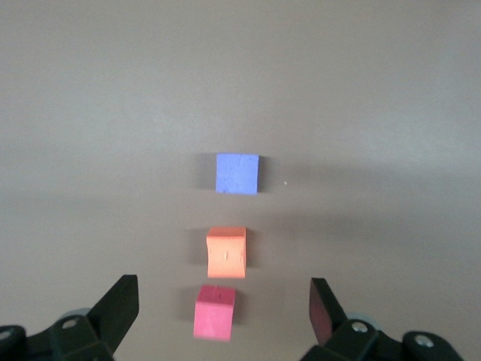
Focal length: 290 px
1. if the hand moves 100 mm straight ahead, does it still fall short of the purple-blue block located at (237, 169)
Yep
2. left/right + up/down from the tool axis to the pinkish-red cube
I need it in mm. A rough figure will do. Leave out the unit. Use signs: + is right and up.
[-35, -155]
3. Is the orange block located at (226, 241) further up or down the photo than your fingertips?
Up
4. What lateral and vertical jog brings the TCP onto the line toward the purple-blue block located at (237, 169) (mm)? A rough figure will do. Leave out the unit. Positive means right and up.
[2, 59]
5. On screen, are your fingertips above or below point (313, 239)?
Below
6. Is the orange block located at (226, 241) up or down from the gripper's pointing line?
down
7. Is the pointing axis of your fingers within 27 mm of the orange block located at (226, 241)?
Nope
